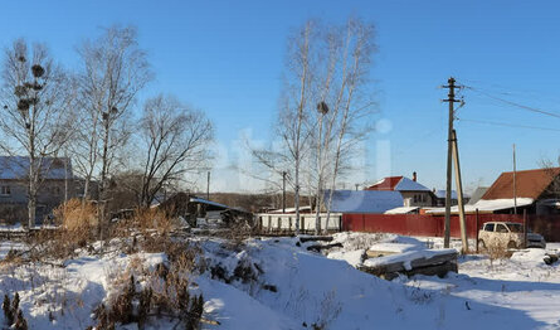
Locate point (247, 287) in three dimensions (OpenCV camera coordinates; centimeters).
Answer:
(-41, 159, 702)

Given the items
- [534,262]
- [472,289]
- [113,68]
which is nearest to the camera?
[472,289]

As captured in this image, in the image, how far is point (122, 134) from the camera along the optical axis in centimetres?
2410

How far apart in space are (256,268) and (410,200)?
64.9 meters

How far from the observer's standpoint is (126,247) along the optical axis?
7.18m

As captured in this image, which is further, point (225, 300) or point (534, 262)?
point (534, 262)

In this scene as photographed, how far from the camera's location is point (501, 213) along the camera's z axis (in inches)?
1412

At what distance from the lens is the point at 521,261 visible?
1841 centimetres

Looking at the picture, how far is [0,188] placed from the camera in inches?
1961

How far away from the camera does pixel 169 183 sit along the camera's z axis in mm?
34507

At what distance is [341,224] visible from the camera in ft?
142

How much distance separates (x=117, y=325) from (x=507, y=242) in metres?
20.9

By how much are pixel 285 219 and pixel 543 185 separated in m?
19.1

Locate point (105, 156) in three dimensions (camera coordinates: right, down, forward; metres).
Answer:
(-7.34, -0.26, 23.69)

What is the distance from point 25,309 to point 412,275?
8.45m

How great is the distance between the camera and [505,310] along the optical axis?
880cm

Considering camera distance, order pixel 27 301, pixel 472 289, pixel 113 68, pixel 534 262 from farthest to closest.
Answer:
pixel 113 68
pixel 534 262
pixel 472 289
pixel 27 301

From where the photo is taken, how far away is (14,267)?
6217 millimetres

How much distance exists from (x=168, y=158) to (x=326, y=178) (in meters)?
12.3

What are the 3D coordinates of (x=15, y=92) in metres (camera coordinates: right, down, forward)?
(-11.78, -3.12, 25.50)

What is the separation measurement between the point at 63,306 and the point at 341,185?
2117 cm

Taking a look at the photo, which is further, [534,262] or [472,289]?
[534,262]
